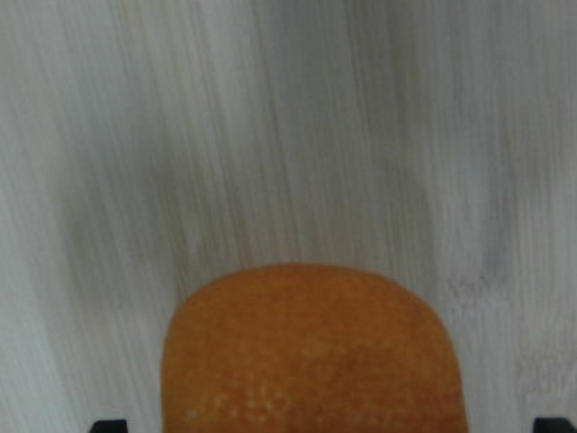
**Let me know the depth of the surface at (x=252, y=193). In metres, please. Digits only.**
0.169

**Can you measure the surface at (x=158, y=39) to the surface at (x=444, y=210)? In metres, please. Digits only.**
0.085

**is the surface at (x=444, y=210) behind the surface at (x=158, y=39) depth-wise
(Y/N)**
Y

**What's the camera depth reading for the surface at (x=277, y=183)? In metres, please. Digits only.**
0.168

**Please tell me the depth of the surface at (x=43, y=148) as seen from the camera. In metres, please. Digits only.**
0.159

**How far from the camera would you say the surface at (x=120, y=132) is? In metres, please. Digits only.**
0.160

